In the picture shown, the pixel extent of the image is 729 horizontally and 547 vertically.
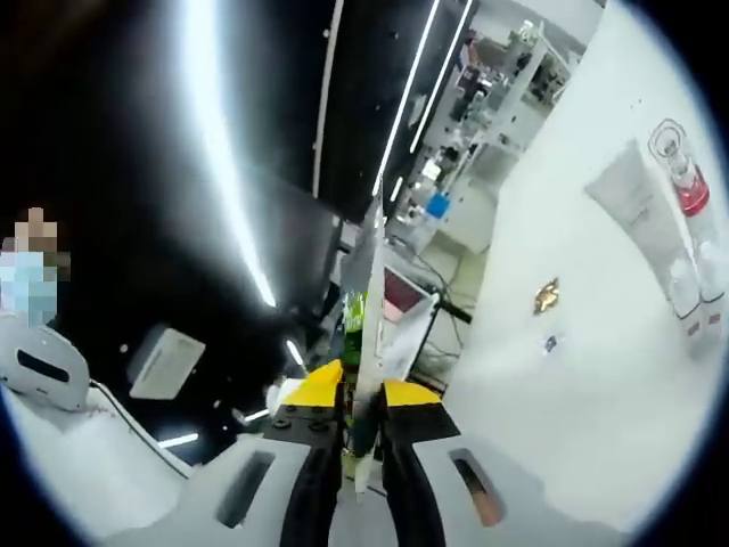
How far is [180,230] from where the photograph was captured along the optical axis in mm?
1728

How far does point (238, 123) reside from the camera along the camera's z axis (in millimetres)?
1790

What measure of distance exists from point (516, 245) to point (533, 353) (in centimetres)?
37.5

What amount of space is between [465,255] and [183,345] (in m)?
3.986

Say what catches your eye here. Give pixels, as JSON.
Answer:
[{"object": "clear red-banded bottle", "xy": [684, 193]}, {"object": "white tube", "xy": [640, 223]}, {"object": "pouch", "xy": [367, 269]}]

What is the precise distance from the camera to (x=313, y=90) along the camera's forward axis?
2158 mm

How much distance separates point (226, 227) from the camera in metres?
2.177

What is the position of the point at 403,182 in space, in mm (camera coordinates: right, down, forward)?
(967, -2040, 5032)

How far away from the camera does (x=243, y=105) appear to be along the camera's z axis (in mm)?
1679

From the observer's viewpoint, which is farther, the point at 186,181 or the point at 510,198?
the point at 186,181

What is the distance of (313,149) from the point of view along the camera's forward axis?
2.861m

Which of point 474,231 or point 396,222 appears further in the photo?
point 396,222

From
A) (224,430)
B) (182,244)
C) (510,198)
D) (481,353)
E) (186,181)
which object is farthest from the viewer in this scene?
(224,430)

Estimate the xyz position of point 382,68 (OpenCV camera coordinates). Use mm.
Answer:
(354, -3314, 2825)

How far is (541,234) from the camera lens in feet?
1.480

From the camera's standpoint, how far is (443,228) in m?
2.912

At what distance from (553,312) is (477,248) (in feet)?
9.203

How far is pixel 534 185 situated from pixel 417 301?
545 millimetres
